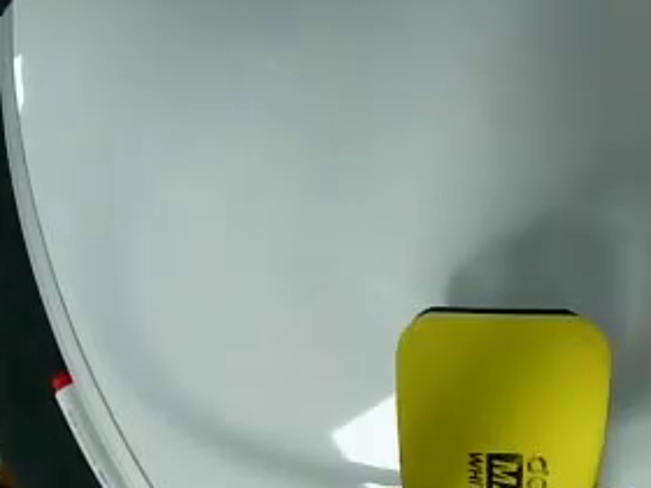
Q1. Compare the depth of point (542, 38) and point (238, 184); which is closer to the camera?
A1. point (542, 38)

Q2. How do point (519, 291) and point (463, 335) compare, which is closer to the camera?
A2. point (463, 335)

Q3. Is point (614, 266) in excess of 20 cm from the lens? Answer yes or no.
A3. no

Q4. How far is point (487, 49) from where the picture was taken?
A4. around 14.8 cm

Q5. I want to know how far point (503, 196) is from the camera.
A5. around 14.5 cm

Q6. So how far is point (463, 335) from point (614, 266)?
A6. around 6.8 cm

